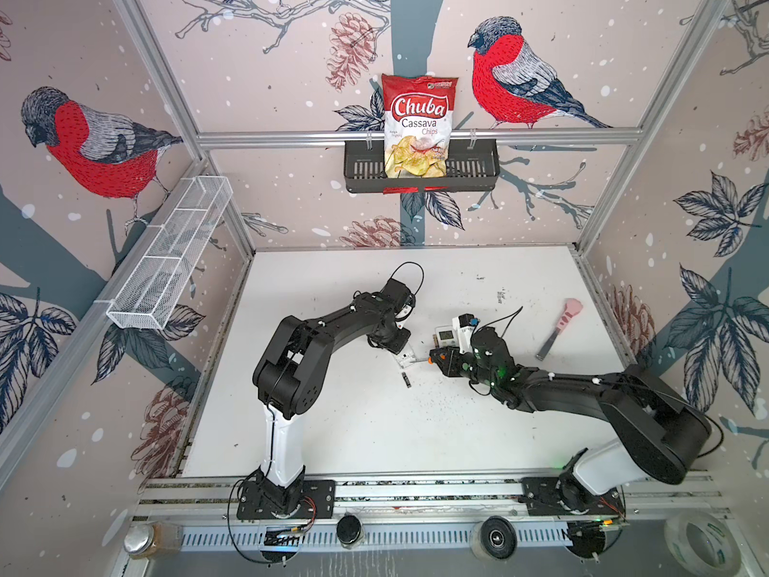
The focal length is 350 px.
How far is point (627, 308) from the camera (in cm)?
104.4
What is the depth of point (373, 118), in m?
0.94
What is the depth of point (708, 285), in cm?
75.8
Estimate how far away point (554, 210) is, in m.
1.17
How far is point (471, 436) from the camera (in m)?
0.84
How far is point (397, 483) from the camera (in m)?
0.78
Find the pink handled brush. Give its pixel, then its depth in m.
(574, 307), 1.042 m
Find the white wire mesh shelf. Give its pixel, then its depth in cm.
(146, 295), 71.8 cm
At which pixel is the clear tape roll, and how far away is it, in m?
(709, 545), 0.701 m
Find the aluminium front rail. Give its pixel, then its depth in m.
(386, 514), 0.734 m
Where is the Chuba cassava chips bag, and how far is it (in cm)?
(417, 112), 84.3 cm
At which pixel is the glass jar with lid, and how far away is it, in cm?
(142, 539), 61.1 cm
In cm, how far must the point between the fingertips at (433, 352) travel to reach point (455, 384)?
11.2
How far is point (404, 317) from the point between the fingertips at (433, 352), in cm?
12.4
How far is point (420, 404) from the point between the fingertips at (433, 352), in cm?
13.5
